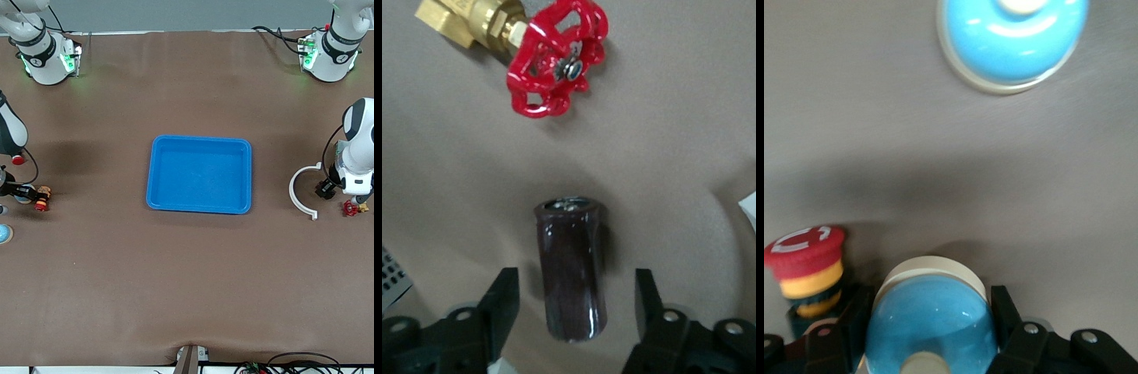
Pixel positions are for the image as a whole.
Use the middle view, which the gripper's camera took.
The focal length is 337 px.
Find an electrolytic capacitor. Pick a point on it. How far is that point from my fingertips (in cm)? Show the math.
Where the fingertips would meet: at (575, 296), depth ≈ 16.4 cm
Electrolytic capacitor: at (569, 265), depth ≈ 14.6 cm
Forward = object depth − fingertip depth = 14.6 − 16.4 = -1.8 cm
Right of the fingertips ≈ -0.2 cm
Down from the fingertips ≈ -2.1 cm
Straight-line distance = √(forward² + right² + down²) = √((-1.8)² + (-0.2)² + (-2.1)²) = 2.8 cm
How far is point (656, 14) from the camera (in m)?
0.154
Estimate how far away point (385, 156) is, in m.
0.167
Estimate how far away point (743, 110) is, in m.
0.161
